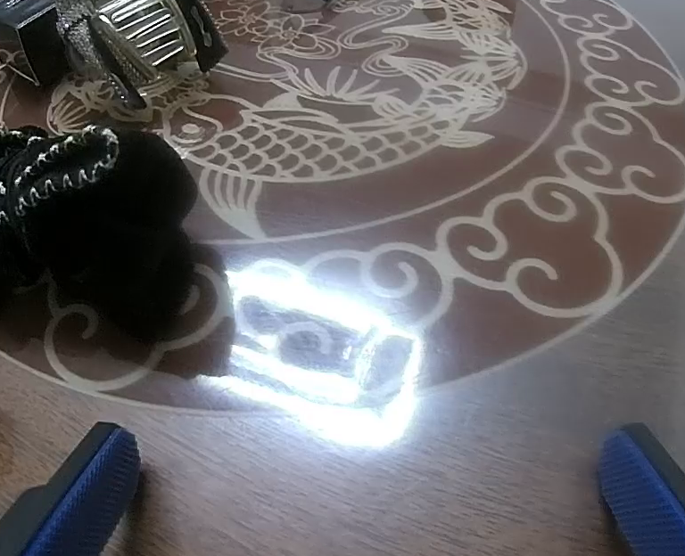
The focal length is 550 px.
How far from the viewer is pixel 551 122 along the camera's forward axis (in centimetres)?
18.7

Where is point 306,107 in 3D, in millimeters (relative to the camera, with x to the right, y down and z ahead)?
(-14, -63, 195)

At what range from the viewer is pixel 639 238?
153mm

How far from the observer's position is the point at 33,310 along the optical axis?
5.69 inches

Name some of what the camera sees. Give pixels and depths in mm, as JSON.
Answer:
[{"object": "black bow clip", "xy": [45, 221], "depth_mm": 122}]

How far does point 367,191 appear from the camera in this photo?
0.168m

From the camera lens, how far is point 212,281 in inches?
5.89

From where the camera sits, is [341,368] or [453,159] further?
[453,159]

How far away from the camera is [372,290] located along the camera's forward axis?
0.147 m

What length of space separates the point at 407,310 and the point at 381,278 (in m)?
0.012

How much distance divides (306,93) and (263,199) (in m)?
0.058

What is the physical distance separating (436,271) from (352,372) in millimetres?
38

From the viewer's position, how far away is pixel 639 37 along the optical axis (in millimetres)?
231

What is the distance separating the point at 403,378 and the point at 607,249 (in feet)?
0.249

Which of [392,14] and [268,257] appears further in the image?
[392,14]

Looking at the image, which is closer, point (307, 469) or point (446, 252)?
point (307, 469)

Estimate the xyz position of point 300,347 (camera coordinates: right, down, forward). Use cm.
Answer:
(-1.1, 1.8, 13.7)

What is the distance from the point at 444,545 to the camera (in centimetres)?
10.7
